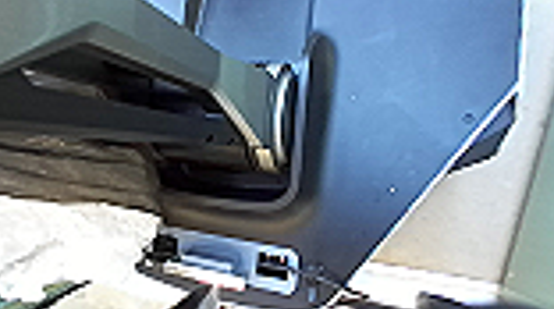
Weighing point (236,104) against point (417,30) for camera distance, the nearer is point (236,104).
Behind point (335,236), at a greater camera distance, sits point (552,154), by 18 cm.
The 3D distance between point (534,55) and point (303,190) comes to 53 cm.
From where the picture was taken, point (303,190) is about 38 cm away.
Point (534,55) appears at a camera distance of 58 cm.
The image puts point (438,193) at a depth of 63 cm.
